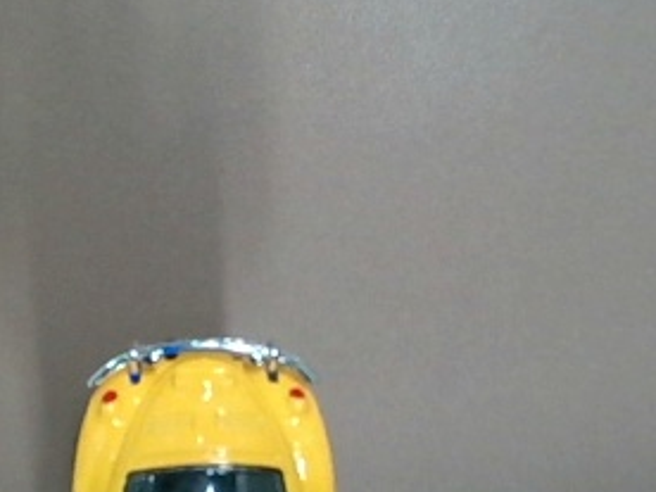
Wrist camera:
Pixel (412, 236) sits 24.0cm from the camera.
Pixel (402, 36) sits 23.7cm from the camera.
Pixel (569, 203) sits 24.4cm from the camera.
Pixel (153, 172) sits 23.2cm from the camera.
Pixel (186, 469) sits 14.7cm from the camera.
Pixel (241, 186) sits 23.5cm from the camera.
